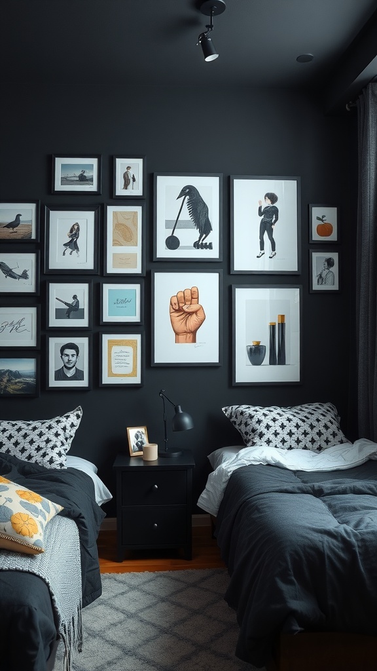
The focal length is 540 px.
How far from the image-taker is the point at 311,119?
3.74 m

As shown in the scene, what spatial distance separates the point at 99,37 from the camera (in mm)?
3059

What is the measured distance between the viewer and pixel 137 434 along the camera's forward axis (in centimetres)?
343

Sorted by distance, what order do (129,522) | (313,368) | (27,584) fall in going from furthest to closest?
(313,368) > (129,522) > (27,584)

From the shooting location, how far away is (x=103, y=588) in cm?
276

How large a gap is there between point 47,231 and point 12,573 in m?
2.38

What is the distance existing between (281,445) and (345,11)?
2.39 meters

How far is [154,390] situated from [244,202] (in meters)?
1.40

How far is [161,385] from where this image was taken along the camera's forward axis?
3.60 meters

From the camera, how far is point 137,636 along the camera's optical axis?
229 cm

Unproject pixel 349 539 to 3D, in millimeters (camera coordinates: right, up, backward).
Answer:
(546, -690, -1836)

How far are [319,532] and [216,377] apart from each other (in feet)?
5.97

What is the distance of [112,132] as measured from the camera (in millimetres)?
3635

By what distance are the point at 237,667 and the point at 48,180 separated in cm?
297

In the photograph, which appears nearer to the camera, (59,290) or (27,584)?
(27,584)

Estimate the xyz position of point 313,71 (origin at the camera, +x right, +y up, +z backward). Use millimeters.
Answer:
(806, 1695, -3488)

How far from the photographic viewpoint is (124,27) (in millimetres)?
2969

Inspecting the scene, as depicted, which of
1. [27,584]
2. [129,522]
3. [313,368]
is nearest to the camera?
[27,584]

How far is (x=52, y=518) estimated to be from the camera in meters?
2.22

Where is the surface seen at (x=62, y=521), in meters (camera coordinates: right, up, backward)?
(-0.53, -0.78, -2.27)

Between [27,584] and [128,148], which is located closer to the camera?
[27,584]

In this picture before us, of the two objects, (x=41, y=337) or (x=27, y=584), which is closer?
(x=27, y=584)

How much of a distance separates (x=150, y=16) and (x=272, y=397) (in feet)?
7.81
